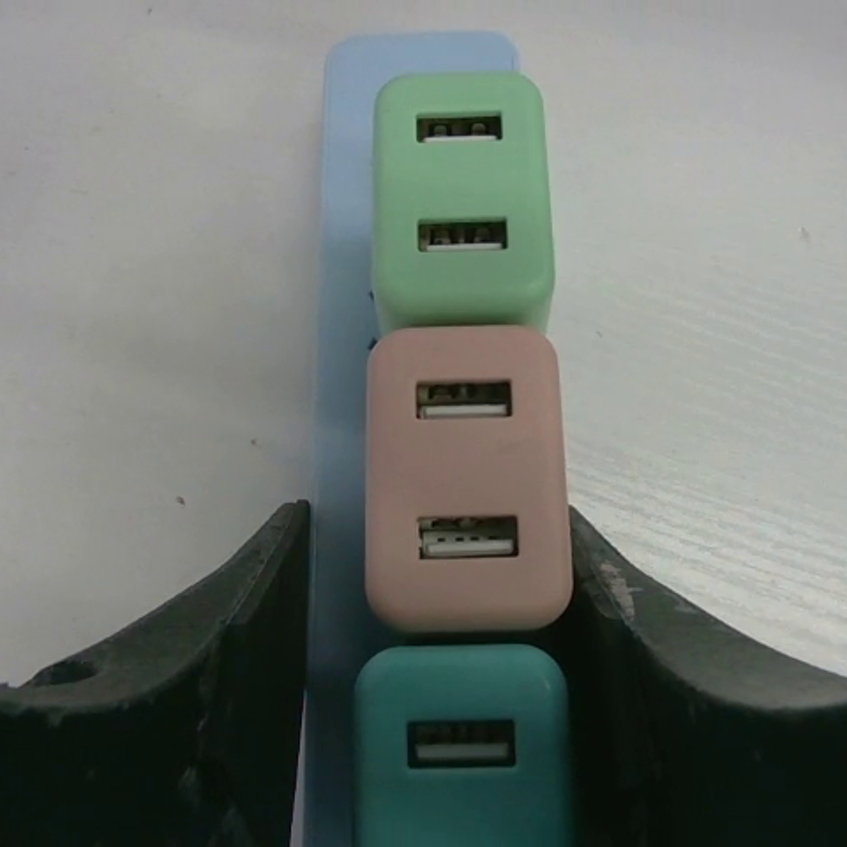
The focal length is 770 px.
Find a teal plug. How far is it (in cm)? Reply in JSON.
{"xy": [461, 706], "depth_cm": 8.9}
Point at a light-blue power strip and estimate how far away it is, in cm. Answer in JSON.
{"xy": [373, 60], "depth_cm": 19.1}
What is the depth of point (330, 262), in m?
0.17
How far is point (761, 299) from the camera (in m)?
0.18
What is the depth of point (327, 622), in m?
0.13
